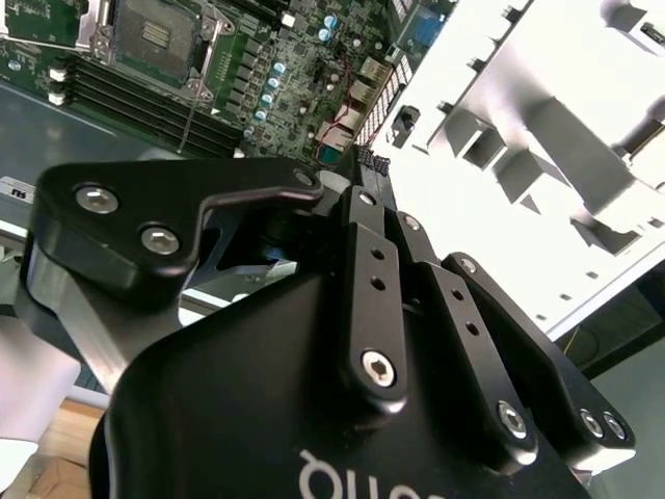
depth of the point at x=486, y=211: 16.0 in.
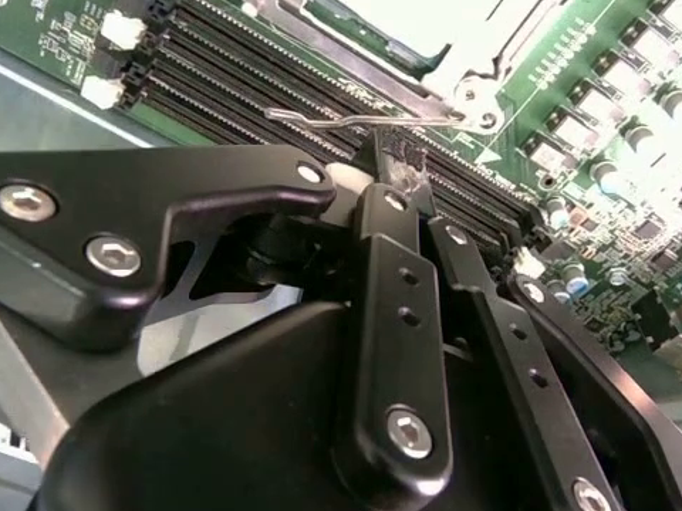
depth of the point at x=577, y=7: 6.3 in.
